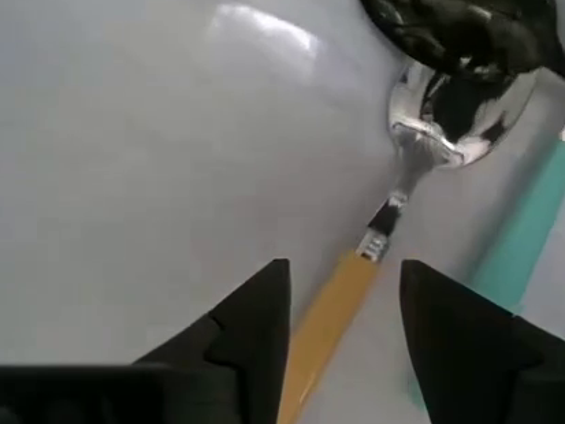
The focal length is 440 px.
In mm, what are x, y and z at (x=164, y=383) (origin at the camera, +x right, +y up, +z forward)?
(-9, -14, 36)

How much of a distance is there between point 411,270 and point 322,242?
6.9cm

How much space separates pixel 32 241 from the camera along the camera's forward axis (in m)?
0.174

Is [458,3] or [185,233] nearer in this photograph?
[458,3]

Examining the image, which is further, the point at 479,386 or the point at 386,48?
the point at 386,48

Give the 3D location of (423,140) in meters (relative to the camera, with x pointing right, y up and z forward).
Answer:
(0.050, 0.026, 0.155)

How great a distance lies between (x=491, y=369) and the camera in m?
0.063

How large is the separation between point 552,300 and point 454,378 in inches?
4.50

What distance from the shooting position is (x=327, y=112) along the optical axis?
15.7 centimetres

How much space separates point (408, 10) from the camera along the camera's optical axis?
0.144m

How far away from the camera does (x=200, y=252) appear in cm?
17.0

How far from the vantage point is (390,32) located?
0.486ft

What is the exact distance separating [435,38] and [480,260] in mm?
81

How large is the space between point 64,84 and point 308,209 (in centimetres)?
9.9

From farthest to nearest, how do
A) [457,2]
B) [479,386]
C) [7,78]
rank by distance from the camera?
[7,78]
[457,2]
[479,386]

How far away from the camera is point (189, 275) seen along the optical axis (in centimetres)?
17.2

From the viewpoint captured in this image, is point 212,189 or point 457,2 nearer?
point 457,2

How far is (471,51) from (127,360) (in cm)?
17.3

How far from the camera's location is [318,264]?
0.549ft

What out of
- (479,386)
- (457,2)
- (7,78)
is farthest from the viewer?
(7,78)

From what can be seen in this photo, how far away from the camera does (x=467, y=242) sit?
0.529 ft

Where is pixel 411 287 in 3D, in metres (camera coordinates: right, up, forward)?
(0.028, -0.016, 0.094)
